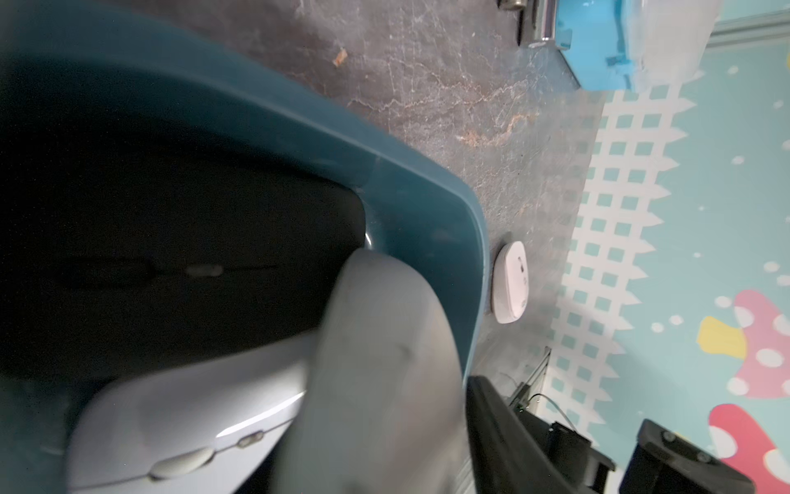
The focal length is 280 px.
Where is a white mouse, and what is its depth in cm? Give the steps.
Location: (511, 275)
Edges: (510, 243), (510, 322)
Size in pixels = 322 − 243 = 79 px
True size ≈ 8.8 cm
Distance from the camera = focal length × true size ÷ size in pixels = 280 × 8.8 ÷ 79 = 31.2 cm
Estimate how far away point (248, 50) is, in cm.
9.8
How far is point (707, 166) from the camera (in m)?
0.579
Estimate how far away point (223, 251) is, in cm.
8.1
